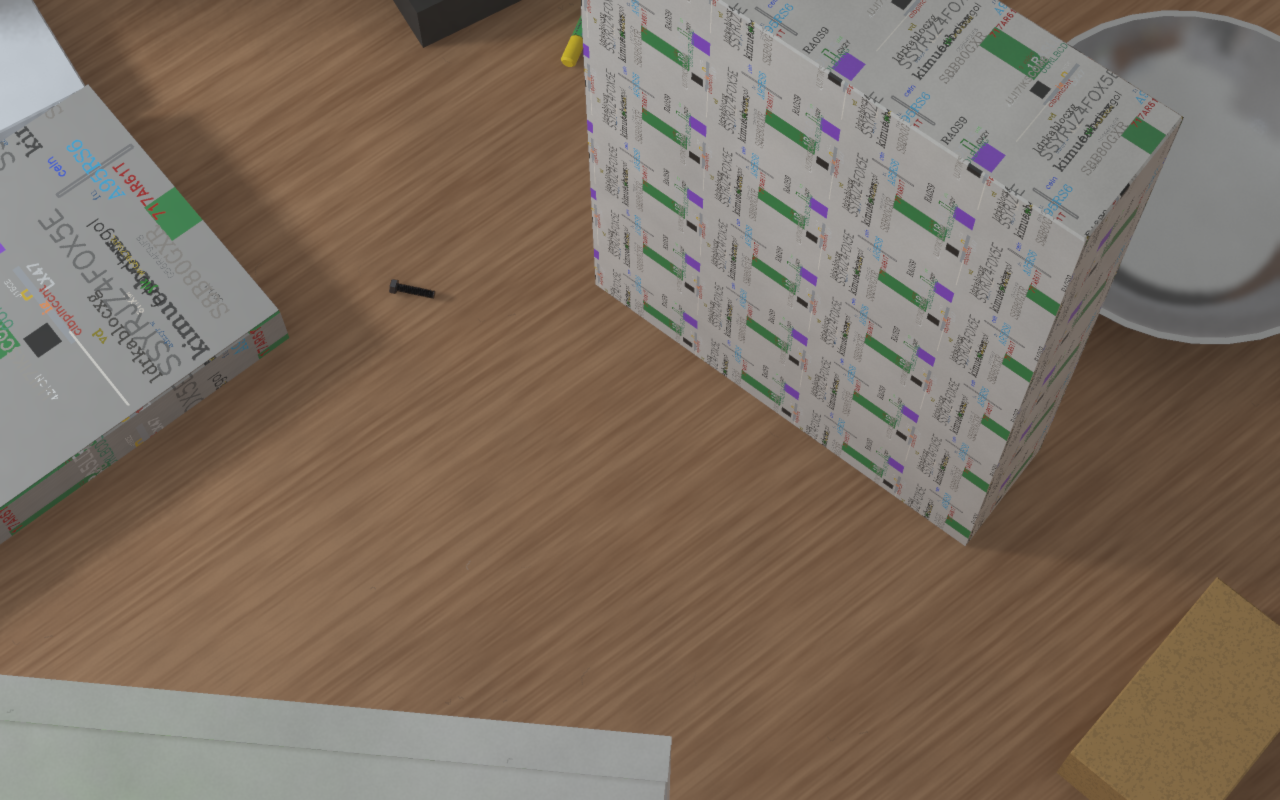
which is deeper the box at 870,217 or the bolt at 410,289
Answer:
The bolt.
the depth at point 708,194? Report lengths in cm.
Answer:
82.6 cm.
Give me the range from the camera to point 581,91. Report lengths in cm.
Answer:
102.0 cm.
Which one is farther, camera-wise: point 1163,174 or point 1121,781?
Answer:
Point 1163,174.
Judging from the image, how far is the box at 870,217 from point 1163,174? Report lengths in cm.
Answer:
29.3 cm.
